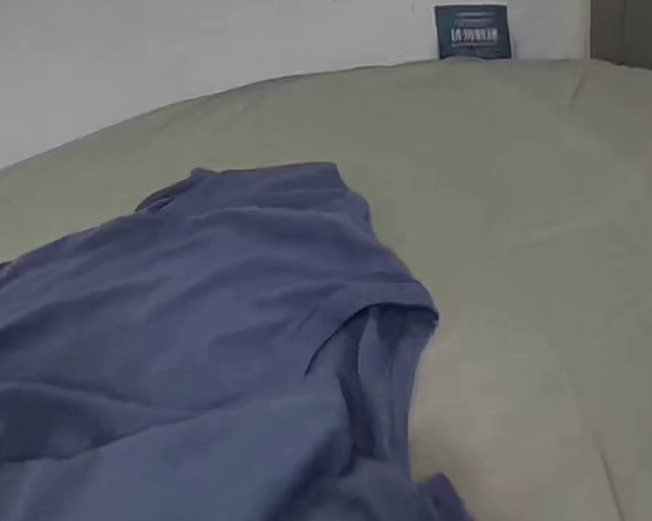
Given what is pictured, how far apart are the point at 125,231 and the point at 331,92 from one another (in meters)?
0.509

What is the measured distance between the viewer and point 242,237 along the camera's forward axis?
35.5 centimetres

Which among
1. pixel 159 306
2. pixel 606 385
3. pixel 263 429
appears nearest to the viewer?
pixel 263 429

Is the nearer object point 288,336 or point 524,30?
point 288,336

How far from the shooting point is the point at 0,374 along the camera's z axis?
27.9 centimetres

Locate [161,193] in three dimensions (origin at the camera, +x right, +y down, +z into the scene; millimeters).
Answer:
(-159, -71, 427)

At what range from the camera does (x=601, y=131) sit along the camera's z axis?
47.3 cm

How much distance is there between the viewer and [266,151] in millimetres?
549

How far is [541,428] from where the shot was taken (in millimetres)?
200

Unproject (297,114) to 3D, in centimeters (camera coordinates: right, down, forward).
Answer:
(-4.1, -22.6, 68.1)

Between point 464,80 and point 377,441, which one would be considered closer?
point 377,441

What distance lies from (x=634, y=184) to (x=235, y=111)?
62.4 centimetres

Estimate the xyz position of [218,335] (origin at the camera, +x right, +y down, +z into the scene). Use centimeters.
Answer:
(-6.9, 4.7, 28.2)

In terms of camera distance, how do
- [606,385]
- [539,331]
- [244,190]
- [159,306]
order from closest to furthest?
[606,385]
[539,331]
[159,306]
[244,190]

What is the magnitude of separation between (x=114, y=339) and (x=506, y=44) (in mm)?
1079

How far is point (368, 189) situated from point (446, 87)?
39.2cm

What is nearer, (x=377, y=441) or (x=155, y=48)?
(x=377, y=441)

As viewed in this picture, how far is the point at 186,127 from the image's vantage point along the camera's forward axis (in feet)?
2.443

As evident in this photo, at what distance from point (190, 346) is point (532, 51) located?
109.9cm

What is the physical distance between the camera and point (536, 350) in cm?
24.0

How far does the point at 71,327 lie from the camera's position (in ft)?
1.019

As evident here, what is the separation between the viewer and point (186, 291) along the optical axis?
1.055 feet

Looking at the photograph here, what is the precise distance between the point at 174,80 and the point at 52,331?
85.0 cm
